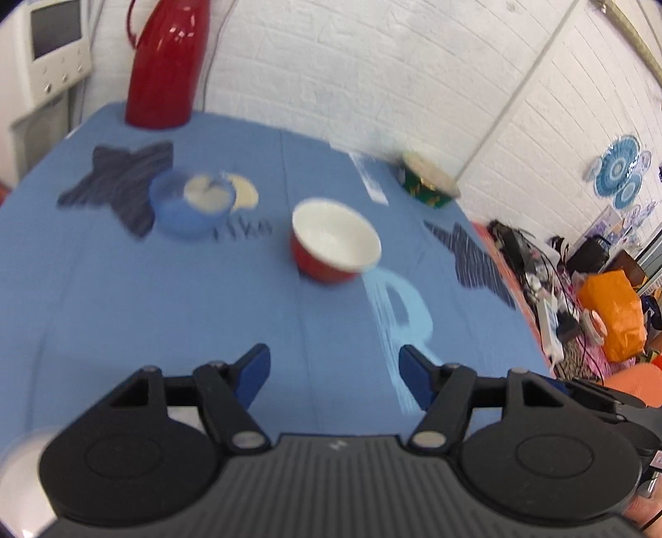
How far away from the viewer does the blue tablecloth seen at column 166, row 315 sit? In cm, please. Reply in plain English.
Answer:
About 24.5 cm from the camera.
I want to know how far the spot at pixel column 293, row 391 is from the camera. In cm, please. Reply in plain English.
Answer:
The spot at pixel column 293, row 391 sits about 25.4 cm away.
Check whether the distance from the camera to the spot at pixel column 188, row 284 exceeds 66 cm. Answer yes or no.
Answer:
No.
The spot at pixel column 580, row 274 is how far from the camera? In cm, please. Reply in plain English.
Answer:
Its depth is about 106.4 cm.
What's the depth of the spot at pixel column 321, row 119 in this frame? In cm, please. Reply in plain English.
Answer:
Approximately 60.9 cm.
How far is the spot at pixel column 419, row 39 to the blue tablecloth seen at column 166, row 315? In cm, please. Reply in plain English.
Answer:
About 65.9 cm, straight-line.
